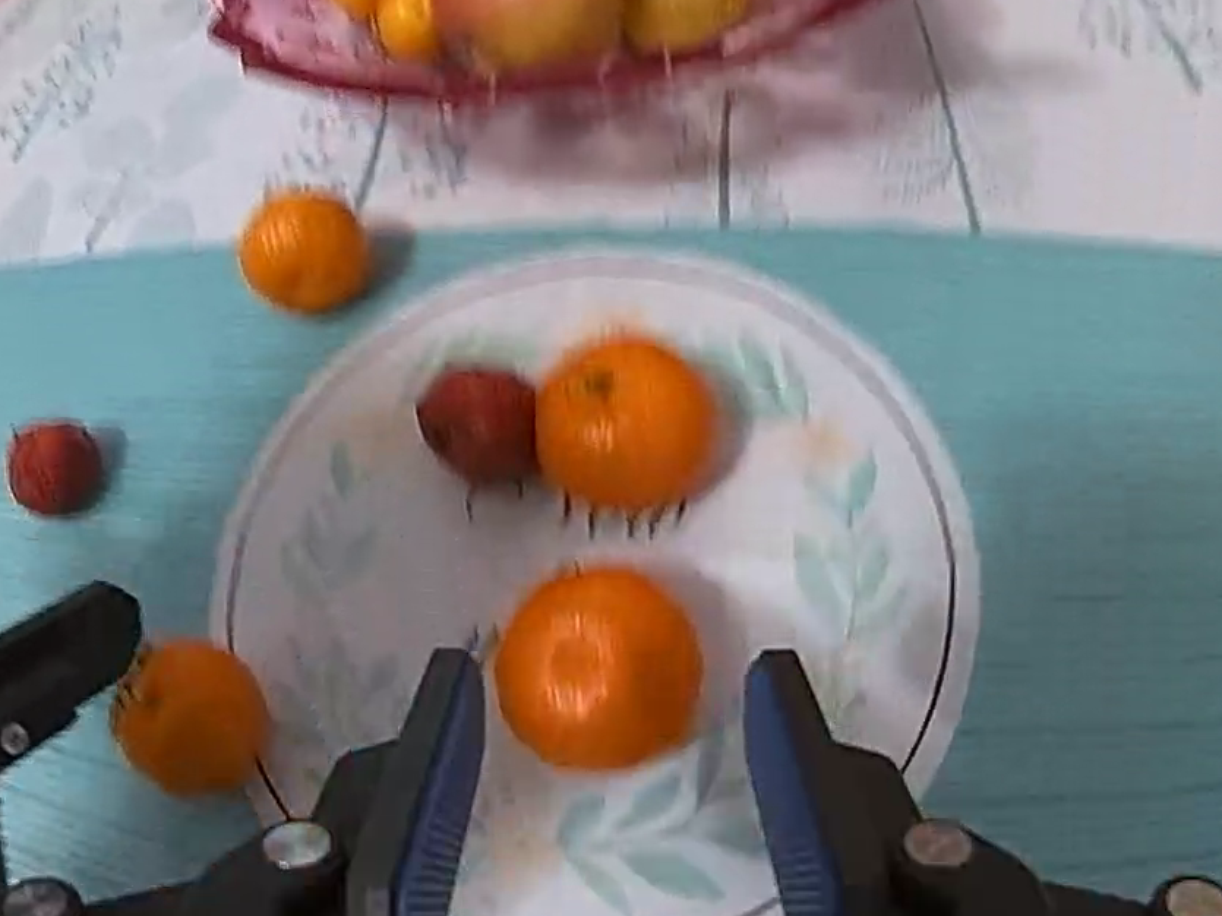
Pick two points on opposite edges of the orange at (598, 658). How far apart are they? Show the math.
Actual size ≈ 4.3 cm
Opposite edges: (598, 568), (598, 768)
Size in the image = 768 − 568 = 200 px
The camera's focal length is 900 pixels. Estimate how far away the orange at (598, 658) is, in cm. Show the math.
Distance from the camera = focal length × actual size / size in the image = 900 × 4.3 / 200 = 19.4 cm
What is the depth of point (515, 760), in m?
0.203
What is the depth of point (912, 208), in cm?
26.8
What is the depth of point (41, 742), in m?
0.110
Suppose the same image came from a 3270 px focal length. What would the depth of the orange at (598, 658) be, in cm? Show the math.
Distance from the camera = focal length × actual size / size in the image = 3270 × 4.3 / 200 = 70.3 cm
